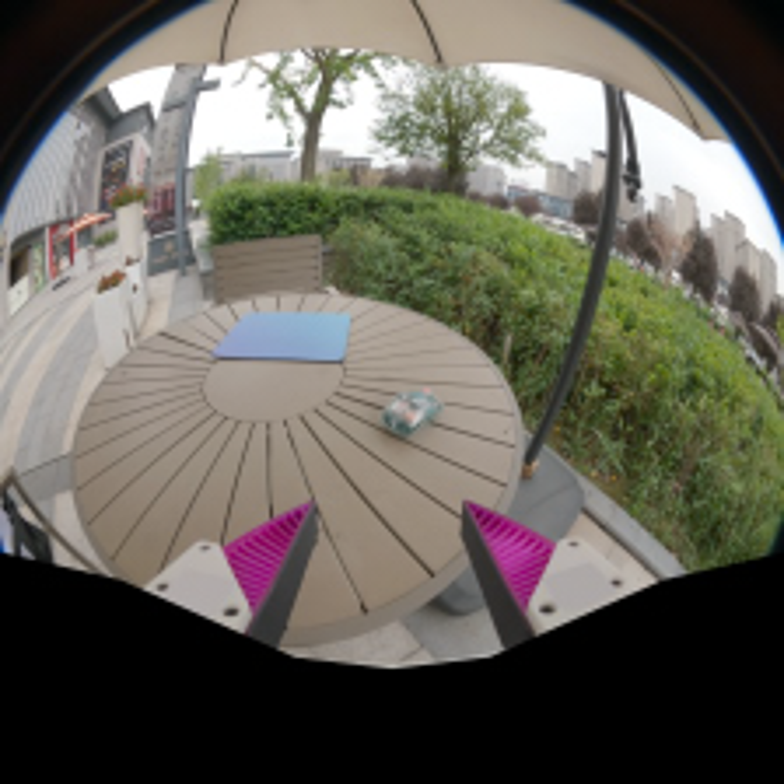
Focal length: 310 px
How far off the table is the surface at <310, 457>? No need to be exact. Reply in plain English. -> It's 0 centimetres up.
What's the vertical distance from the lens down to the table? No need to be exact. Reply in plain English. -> It's 28 centimetres up.
